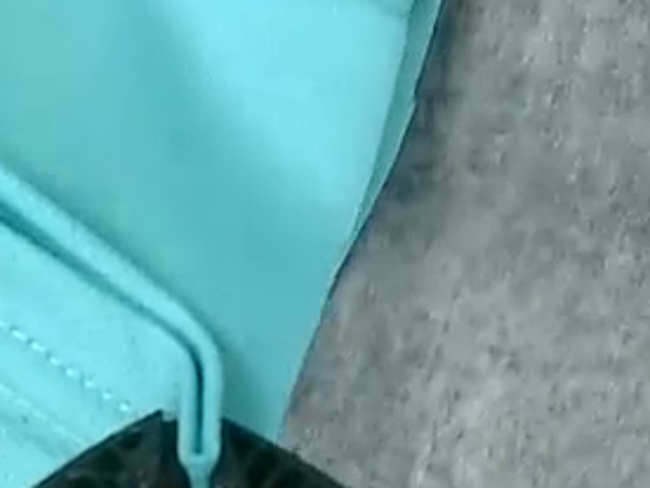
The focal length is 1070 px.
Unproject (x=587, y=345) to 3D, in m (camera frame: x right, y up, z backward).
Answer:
(0.048, -0.019, -0.199)

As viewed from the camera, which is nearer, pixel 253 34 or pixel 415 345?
pixel 253 34

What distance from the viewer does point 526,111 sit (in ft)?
0.619

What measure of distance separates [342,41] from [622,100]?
55 millimetres

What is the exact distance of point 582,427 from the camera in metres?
0.203

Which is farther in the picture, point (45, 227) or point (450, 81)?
point (450, 81)

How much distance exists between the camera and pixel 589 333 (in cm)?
19.9

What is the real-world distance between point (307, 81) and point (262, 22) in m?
0.011

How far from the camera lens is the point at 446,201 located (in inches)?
7.50

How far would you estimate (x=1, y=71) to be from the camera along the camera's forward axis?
16.0 centimetres

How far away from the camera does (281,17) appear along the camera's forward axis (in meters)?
0.165

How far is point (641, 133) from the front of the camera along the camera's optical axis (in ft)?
0.628

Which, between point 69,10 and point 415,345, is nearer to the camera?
point 69,10

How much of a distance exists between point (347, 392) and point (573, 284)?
0.045 m

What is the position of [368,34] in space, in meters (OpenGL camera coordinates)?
(0.007, 0.032, -0.165)

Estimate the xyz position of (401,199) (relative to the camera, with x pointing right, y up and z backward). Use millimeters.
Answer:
(13, 8, -190)

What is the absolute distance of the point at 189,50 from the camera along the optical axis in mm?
165

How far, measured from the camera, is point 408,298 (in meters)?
0.194

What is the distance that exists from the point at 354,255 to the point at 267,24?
0.151 feet
